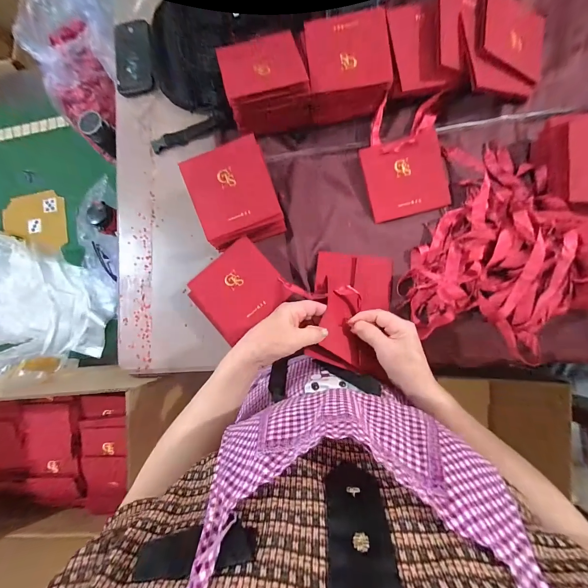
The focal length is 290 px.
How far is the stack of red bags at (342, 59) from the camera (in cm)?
52.6
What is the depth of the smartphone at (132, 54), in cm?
61.1
